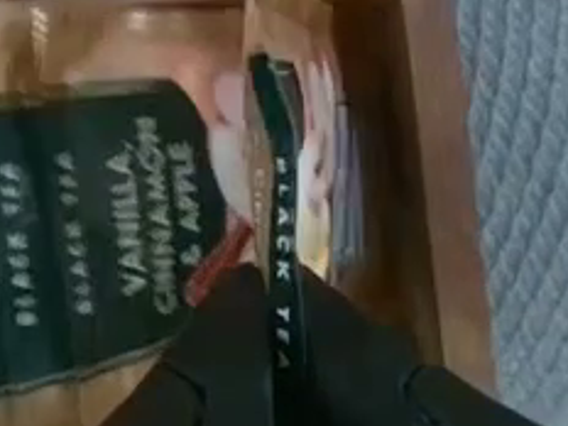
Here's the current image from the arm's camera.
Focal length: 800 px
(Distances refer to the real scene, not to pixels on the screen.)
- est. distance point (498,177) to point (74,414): 10.9 centimeters
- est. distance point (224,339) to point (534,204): 11.9 centimeters
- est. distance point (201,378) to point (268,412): 0.8 centimeters
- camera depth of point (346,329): 8.5 centimeters
